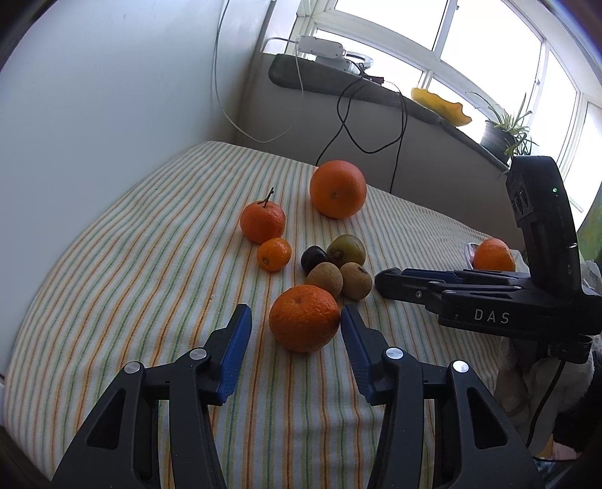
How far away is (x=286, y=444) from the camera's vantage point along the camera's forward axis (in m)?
0.083

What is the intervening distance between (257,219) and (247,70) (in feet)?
1.454

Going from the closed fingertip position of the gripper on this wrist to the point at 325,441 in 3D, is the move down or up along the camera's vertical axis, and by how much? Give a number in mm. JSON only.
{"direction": "down", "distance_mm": 62}

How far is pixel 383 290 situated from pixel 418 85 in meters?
1.364

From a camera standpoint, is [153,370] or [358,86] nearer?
[153,370]

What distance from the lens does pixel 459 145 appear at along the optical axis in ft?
1.494

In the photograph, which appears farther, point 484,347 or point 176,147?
point 176,147

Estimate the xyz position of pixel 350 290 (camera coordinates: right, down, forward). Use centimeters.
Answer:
(3.8, 2.9, 16.1)

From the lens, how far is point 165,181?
22.3 cm

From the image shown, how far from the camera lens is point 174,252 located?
0.156m

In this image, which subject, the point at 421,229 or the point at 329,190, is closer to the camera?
the point at 329,190

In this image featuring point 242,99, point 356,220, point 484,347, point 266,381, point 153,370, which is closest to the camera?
point 153,370

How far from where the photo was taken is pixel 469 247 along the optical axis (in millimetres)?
247

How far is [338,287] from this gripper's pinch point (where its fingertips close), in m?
0.038

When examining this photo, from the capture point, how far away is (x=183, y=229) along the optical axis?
176 millimetres

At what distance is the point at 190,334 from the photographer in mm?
114

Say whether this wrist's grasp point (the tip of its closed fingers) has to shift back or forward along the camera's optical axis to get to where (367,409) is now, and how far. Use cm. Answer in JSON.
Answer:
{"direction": "back", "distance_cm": 2.6}

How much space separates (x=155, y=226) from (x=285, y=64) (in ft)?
1.509

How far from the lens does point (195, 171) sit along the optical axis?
25.1 cm

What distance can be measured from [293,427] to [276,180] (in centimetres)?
26.4

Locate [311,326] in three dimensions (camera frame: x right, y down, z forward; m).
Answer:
(0.007, 0.037, 0.108)

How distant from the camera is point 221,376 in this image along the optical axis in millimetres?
69

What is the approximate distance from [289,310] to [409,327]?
11.0cm

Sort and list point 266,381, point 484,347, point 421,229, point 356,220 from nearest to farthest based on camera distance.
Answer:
point 266,381
point 484,347
point 356,220
point 421,229

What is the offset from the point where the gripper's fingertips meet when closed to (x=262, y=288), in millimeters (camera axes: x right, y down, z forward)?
(-24, -9, 26)

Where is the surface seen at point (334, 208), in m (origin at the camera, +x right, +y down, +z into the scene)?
(0.039, -0.043, 0.233)

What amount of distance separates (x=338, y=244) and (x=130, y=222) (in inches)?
7.06
